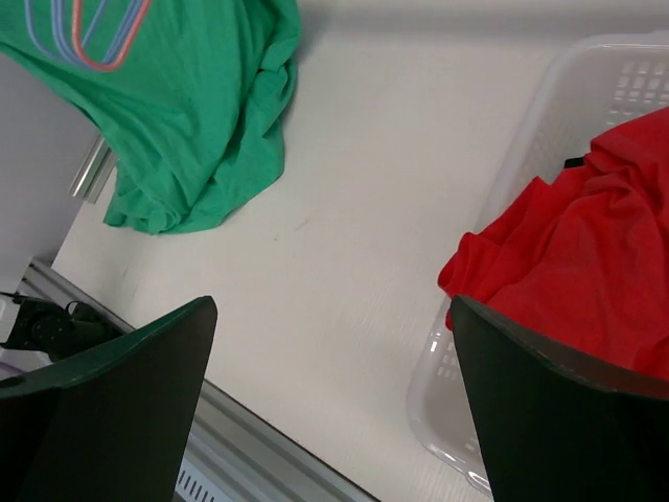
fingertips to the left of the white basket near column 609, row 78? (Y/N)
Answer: Y
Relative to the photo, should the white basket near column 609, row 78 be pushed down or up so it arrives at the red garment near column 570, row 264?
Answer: down
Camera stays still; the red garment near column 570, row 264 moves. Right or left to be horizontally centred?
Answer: left
